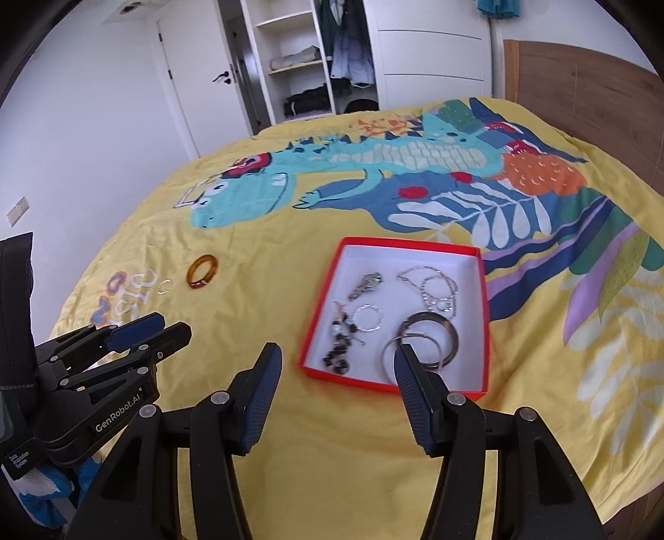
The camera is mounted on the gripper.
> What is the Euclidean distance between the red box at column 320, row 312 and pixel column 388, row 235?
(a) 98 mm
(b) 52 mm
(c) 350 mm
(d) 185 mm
d
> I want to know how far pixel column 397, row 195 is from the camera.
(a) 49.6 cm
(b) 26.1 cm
a
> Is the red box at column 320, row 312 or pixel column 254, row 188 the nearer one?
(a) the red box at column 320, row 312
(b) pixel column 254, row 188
a
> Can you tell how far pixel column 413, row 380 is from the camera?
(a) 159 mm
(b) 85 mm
b
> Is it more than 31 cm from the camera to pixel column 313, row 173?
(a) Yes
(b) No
a
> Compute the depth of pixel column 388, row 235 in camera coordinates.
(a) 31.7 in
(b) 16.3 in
b
